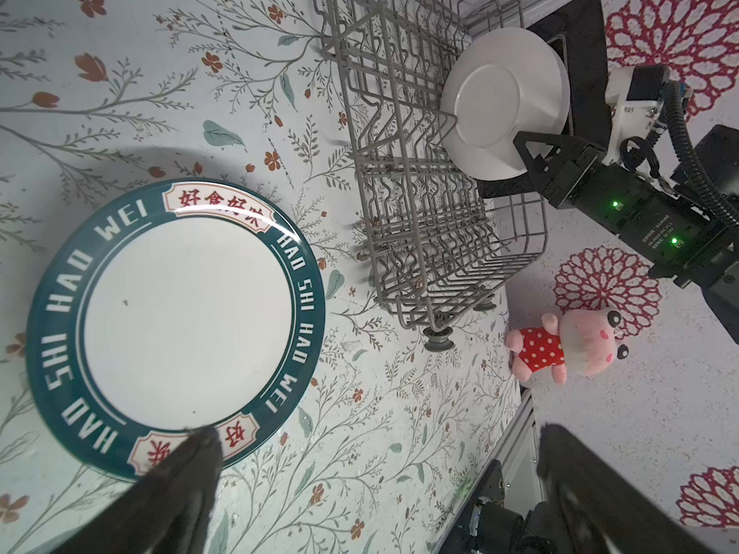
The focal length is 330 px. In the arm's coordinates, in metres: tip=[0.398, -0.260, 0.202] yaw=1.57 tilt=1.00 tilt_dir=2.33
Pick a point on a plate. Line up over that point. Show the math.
Plate: at (175, 320)
Where the gripper would land: (176, 367)
Error right in the image ~ -0.002 m
Error up in the image ~ 0.028 m
Image right, in the arm's axes = (cos(yaw), sin(yaw)) = (cos(1.57), sin(1.57)) = (0.001, 1.000)
Image up, in the arm's axes = (-sin(yaw), cos(yaw)) = (-1.000, 0.001)
Move = error right * image right + error up * image up = -0.002 * (0.001, 1.000) + 0.028 * (-1.000, 0.001) = (-0.028, -0.002) m
New position = tip + move = (0.398, -0.260) + (-0.028, -0.002) = (0.370, -0.262) m
Length of the move = sqrt((-0.028)**2 + (-0.002)**2) = 0.028 m
Lined up before moving (within 0.02 m)? 0.028 >= 0.02, so no
